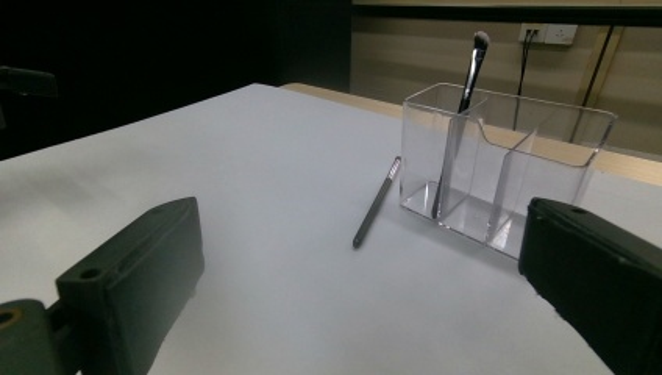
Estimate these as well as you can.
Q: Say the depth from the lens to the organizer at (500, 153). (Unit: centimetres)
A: 22.4
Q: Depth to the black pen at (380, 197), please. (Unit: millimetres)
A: 323
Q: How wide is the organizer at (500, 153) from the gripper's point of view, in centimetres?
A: 12.4
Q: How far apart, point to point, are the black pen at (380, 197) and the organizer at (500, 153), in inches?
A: 4.8
